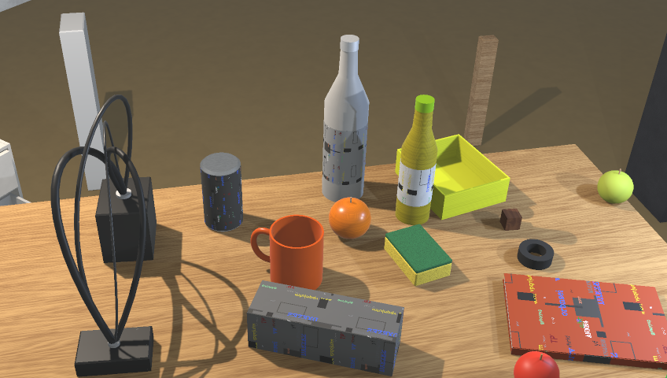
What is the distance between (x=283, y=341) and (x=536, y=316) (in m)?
0.378

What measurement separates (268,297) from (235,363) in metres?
0.101

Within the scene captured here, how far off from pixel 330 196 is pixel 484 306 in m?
0.355

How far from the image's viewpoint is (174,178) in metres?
3.070

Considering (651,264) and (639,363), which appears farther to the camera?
(651,264)

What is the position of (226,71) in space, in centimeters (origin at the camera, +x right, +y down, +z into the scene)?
(-52.8, -58.3, 384.1)

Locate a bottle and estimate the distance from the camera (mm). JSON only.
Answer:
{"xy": [418, 166], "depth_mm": 1274}

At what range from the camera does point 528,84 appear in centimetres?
382.7

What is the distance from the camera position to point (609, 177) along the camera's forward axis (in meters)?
1.391

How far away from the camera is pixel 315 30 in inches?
168.41

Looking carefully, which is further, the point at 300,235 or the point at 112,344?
the point at 300,235

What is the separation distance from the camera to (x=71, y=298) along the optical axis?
1171 mm

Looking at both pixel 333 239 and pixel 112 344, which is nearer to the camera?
pixel 112 344

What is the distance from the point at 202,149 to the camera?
3.251 m

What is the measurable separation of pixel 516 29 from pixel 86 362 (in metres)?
3.780

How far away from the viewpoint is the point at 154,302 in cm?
117.0

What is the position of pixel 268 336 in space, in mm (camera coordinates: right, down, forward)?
(-90, 205, 1079)

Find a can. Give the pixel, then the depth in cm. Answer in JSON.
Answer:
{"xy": [222, 191], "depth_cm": 126.0}

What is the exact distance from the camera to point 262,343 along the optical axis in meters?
1.090
